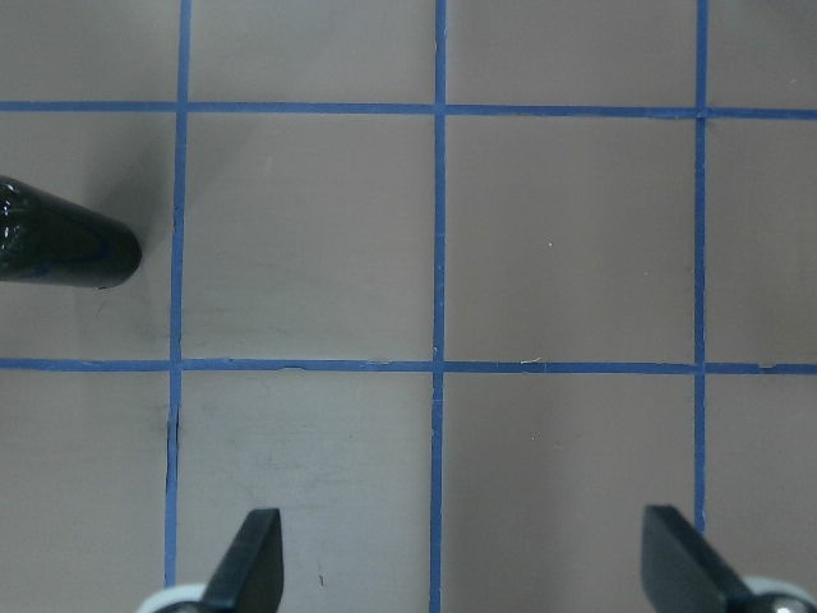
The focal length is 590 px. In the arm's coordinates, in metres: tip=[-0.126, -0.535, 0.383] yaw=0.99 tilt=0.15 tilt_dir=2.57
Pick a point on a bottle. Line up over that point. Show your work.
Bottle: at (55, 242)
Spot straight below the gripper: (427, 390)
Gap right in the picture ≈ -0.268 m
Gap up in the picture ≈ 0.120 m
Picture right, in the arm's axes = (cos(yaw), sin(yaw)) = (cos(0.99), sin(0.99)) = (0.549, 0.836)
Picture up, in the arm's axes = (-sin(yaw), cos(yaw)) = (-0.836, 0.549)
Move = gap right × picture right + gap up × picture up = -0.268 × (0.549, 0.836) + 0.120 × (-0.836, 0.549) = (-0.247, -0.158) m
Goal = tip + move = (-0.126, -0.535) + (-0.247, -0.158) = (-0.373, -0.693) m
Length of the move = √((-0.247)² + (-0.158)²) = 0.293 m
Lined up already (within 0.02 m)? 0.293 ≥ 0.02, so no
